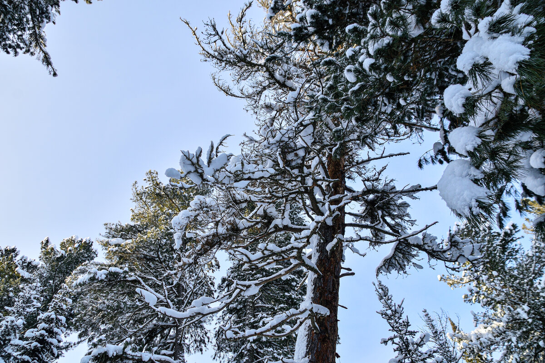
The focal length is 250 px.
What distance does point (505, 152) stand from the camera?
174cm

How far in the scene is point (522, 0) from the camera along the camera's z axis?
180cm

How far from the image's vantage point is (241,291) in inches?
138

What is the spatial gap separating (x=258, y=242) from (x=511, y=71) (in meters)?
4.71

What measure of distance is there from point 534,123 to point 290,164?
11.2 feet

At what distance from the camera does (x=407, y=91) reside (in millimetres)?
3604

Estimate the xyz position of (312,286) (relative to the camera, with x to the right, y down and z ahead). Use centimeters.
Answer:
(61, 162, 388)

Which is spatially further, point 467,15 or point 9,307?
point 9,307

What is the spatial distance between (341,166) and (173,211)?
667 cm

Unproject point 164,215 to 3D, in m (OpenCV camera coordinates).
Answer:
(-4.00, 1.25, 9.34)

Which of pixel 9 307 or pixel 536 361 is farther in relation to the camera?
pixel 9 307

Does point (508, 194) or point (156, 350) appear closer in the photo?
point (508, 194)

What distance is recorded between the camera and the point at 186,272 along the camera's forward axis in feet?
22.0

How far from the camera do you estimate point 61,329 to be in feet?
37.7

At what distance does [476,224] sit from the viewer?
5.48ft

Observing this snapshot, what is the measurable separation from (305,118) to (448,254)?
3070 millimetres

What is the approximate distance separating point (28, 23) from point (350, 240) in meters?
7.60

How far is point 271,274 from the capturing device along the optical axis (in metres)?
9.85

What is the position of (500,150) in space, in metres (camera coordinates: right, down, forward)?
(1.59, -0.22, 1.75)

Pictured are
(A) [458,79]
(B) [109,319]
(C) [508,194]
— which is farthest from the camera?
(B) [109,319]

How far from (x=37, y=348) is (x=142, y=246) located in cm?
831

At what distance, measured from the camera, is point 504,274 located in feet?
25.1

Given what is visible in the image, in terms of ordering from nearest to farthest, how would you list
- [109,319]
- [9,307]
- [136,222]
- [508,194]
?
1. [508,194]
2. [109,319]
3. [136,222]
4. [9,307]
